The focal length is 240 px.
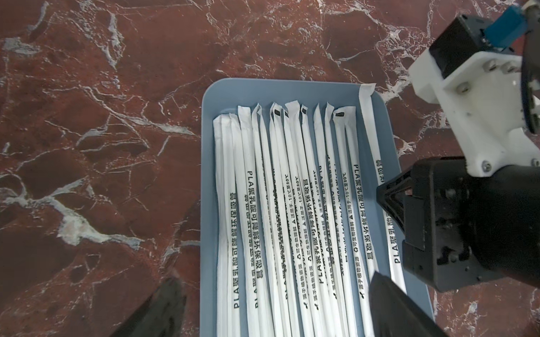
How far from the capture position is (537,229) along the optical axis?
0.370 ft

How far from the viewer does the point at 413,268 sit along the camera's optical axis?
0.155 metres

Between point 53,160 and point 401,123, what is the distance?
36.3 centimetres

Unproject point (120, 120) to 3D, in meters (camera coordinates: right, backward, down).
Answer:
(-0.144, -0.235, -0.045)

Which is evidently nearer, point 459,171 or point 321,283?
point 459,171

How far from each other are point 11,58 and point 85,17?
7.6 centimetres

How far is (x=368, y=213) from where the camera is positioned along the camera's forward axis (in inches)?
9.99

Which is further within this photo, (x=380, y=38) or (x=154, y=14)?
(x=380, y=38)

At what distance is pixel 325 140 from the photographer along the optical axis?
26.1 cm

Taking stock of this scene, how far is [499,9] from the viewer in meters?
0.384

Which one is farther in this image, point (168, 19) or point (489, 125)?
point (168, 19)

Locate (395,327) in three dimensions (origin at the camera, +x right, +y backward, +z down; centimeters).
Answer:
(3.9, -7.7, 4.6)

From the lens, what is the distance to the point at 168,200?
0.739 feet

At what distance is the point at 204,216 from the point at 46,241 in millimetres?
131

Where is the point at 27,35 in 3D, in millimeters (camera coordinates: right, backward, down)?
(-242, -239, -125)

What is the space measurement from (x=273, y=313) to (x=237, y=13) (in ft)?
1.005

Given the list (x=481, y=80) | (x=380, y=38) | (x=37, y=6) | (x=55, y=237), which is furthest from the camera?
(x=380, y=38)

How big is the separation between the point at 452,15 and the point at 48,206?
1.838 feet

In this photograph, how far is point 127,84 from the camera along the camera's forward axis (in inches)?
9.62

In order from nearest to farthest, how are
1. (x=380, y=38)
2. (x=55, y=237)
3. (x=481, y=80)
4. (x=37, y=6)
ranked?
(x=481, y=80) → (x=55, y=237) → (x=37, y=6) → (x=380, y=38)

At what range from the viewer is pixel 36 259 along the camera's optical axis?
0.655ft

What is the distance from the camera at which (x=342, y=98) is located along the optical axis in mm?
257

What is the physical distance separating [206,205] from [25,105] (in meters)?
0.193
